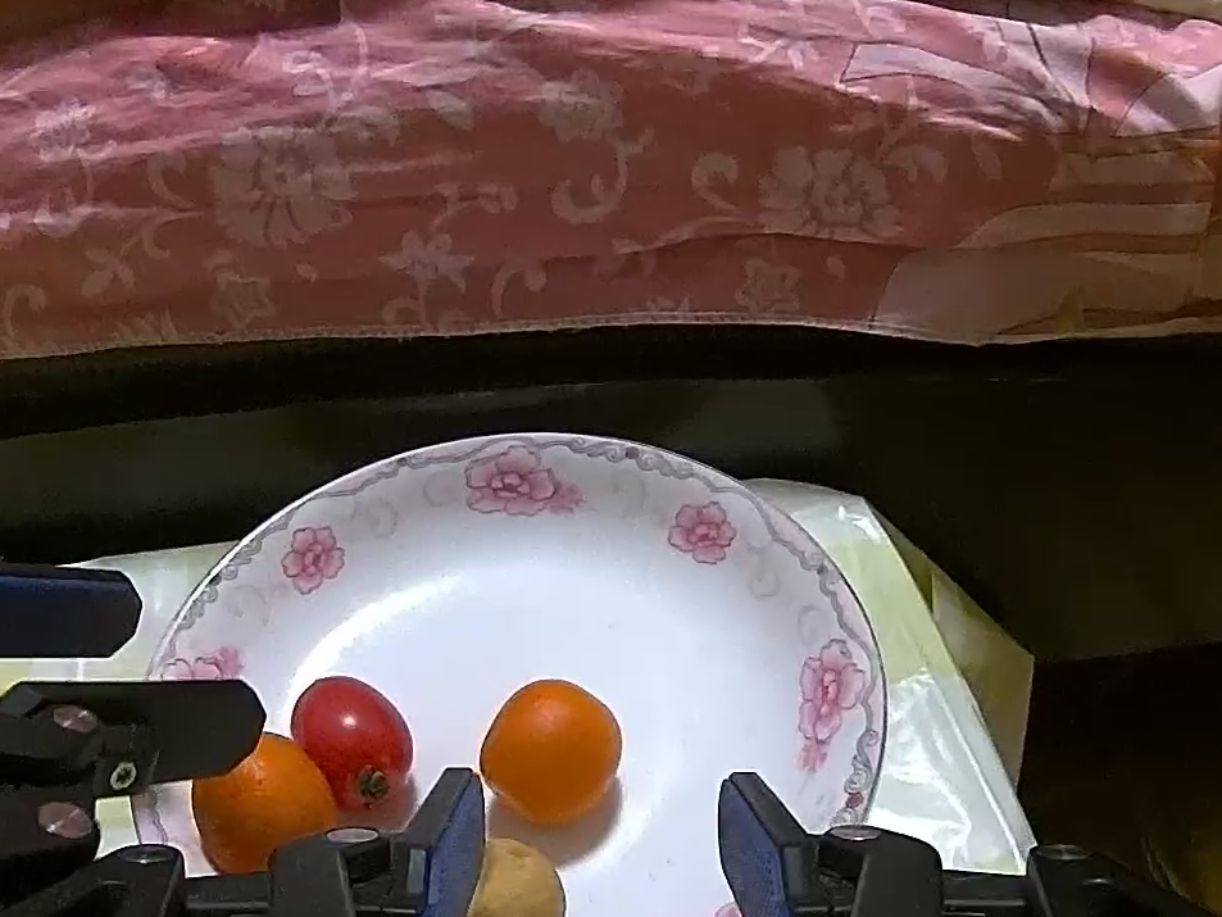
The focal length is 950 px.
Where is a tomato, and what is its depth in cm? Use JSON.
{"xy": [351, 741], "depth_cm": 21.2}
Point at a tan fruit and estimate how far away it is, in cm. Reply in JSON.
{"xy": [514, 903], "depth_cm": 18.6}
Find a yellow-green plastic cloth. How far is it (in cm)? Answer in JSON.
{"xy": [936, 672], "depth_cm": 25.4}
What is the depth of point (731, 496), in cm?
26.3
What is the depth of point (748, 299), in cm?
27.9
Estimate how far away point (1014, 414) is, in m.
0.305
